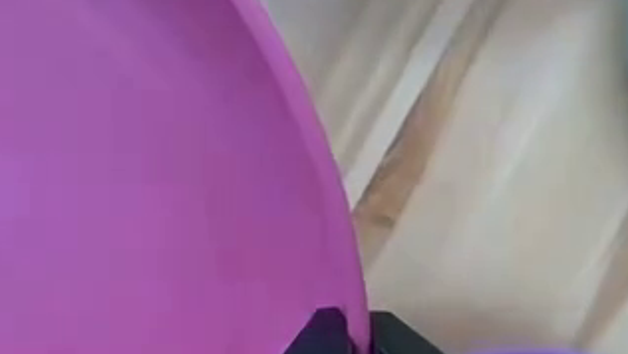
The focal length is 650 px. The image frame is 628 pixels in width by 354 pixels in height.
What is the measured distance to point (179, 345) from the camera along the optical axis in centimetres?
12.8

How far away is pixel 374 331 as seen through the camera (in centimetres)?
9.4

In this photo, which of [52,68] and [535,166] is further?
[535,166]

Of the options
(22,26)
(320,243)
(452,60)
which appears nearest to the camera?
(320,243)

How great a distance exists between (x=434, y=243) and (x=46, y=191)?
13.6 cm

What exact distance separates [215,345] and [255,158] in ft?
0.129

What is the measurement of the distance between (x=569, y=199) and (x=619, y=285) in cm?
4.2

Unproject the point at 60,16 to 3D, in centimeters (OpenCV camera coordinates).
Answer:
(-4.7, -2.9, 12.1)

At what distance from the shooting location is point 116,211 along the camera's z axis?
0.425 ft

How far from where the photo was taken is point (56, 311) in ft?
0.455

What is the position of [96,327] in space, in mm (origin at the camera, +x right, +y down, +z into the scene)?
(-47, 32, 136)

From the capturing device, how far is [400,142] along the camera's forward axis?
0.219 meters

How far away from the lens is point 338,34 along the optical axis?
0.212m

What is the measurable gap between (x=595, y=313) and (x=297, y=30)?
15.5cm

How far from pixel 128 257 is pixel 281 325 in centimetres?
3.8

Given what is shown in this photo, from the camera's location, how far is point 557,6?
231mm

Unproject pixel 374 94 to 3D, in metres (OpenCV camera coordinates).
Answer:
(0.020, -0.027, 0.216)

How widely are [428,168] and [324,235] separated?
0.127 m

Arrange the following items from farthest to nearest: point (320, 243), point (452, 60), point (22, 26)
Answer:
1. point (452, 60)
2. point (22, 26)
3. point (320, 243)

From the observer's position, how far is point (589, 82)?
0.236 metres

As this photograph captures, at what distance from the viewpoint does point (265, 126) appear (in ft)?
0.351

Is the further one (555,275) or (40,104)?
(555,275)

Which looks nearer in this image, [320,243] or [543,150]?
[320,243]
